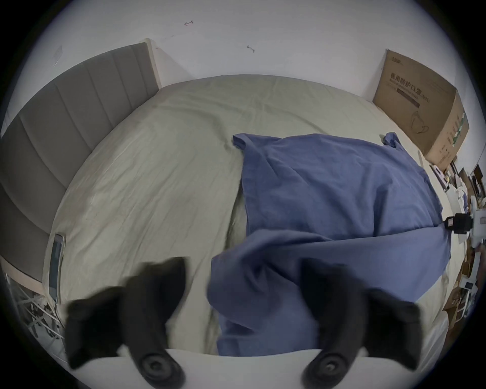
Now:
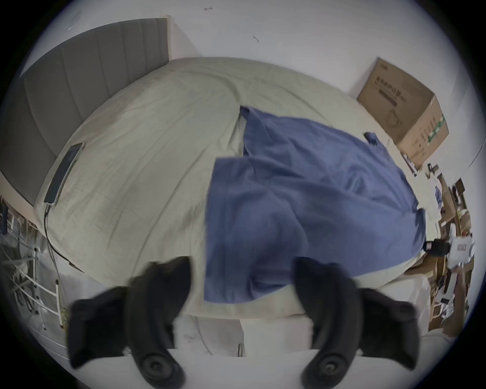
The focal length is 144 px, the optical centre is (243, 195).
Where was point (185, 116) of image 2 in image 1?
[150, 221]
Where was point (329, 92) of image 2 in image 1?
[349, 103]
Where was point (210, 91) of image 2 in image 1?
[190, 148]
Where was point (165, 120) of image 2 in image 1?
[128, 228]
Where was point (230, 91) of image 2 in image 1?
[219, 140]
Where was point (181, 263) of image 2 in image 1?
on the gripper
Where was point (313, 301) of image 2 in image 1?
on the gripper
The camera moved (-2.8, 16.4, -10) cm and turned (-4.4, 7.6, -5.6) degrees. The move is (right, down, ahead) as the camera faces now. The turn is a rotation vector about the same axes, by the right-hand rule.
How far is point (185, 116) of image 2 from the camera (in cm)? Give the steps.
In image 1: (150, 221)
Lens distortion: too large to triangulate
Depth by eye ~ 24.4 cm
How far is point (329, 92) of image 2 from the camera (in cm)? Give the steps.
In image 1: (349, 103)
Lens distortion: too large to triangulate
Depth by eye ~ 55.9 cm
